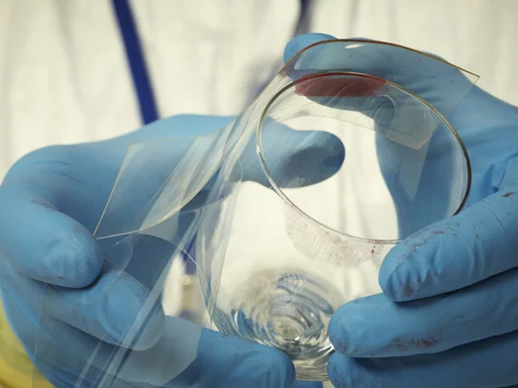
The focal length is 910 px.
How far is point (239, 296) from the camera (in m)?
0.285
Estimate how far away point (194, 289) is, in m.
0.260
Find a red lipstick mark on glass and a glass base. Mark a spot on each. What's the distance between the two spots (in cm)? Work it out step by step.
Red lipstick mark on glass: at (339, 86), depth ~ 29.3 cm
Glass base: at (285, 320), depth ~ 29.5 cm
Offset in the image plane ~ 7.7 cm
Depth offset = 29.5 - 29.3 = 0.2 cm
Straight-line distance = sqrt(offset in the image plane**2 + depth offset**2) = sqrt(7.7**2 + 0.2**2) = 7.7 cm
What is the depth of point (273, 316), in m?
0.293
